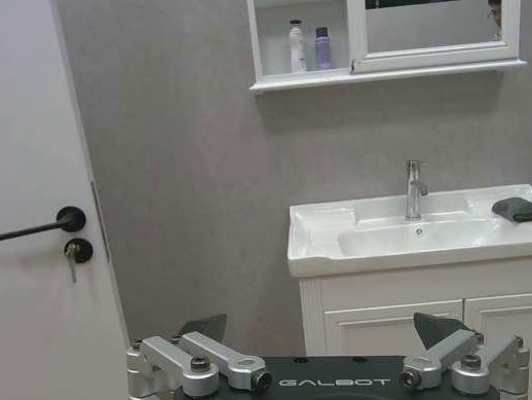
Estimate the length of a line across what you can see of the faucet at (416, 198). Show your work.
Real span ≈ 18.3 cm
Edges: (416, 220), (417, 161)
Span in the image = sqrt((417 - 416)^2 + (220 - 161)^2) = 59 px
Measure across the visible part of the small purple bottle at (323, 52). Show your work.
Real span ≈ 11.6 cm
Edges: (323, 27), (323, 69)
Span in the image = 69 - 27 = 42 px
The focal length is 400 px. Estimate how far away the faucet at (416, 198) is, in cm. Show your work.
Distance from the camera = focal length * real span / span in the image = 400 * 18.3 / 59 = 124.1 cm
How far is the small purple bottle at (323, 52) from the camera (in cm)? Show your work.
Distance from the camera = focal length * real span / span in the image = 400 * 11.6 / 42 = 110.5 cm
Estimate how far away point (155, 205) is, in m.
1.286
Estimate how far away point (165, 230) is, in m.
1.309
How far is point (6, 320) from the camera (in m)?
0.785
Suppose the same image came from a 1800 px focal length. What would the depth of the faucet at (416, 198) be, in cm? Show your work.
Distance from the camera = focal length * real span / span in the image = 1800 * 18.3 / 59 = 558.3 cm
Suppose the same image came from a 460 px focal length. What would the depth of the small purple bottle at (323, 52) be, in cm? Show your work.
Distance from the camera = focal length * real span / span in the image = 460 * 11.6 / 42 = 127.0 cm
